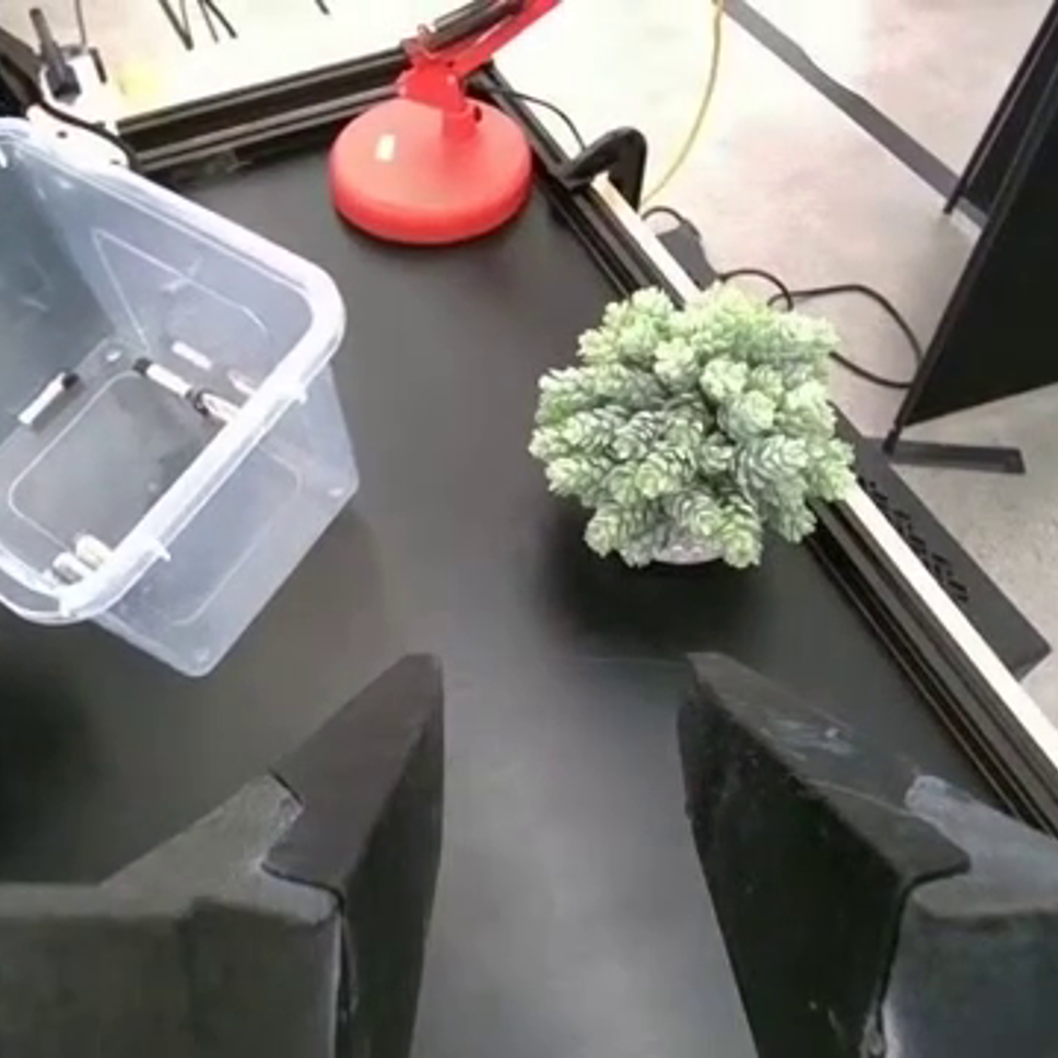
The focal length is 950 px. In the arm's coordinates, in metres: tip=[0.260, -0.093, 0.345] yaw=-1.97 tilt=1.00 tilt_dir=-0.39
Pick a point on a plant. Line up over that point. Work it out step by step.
Plant: pixel (683, 439)
Going straight down, the gripper lands: below the picture
Offset right in the picture ≈ 0.083 m
Offset up in the picture ≈ 0.235 m
Picture right, in the arm's axes = (cos(yaw), sin(yaw)) = (cos(-1.97), sin(-1.97)) = (-0.389, -0.921)
Picture up, in the arm's axes = (-sin(yaw), cos(yaw)) = (0.921, -0.389)
Move = offset right × picture right + offset up × picture up = 0.083 × (-0.389, -0.921) + 0.235 × (0.921, -0.389) = (0.184, -0.168) m
New position = tip + move = (0.260, -0.093) + (0.184, -0.168) = (0.444, -0.261) m
Distance to move = √(0.184² + (-0.168)²) = 0.249 m
Lined up already (within 0.02 m)? 0.249 ≥ 0.02, so no
